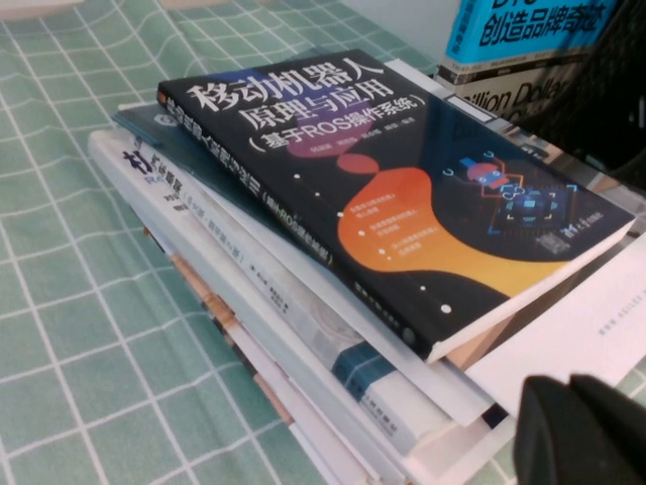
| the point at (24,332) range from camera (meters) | 0.38 |
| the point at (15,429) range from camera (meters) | 0.33 |
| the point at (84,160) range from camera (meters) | 0.51 |
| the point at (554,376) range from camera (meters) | 0.26 |
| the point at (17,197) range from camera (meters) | 0.47 |
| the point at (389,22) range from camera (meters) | 0.84 |
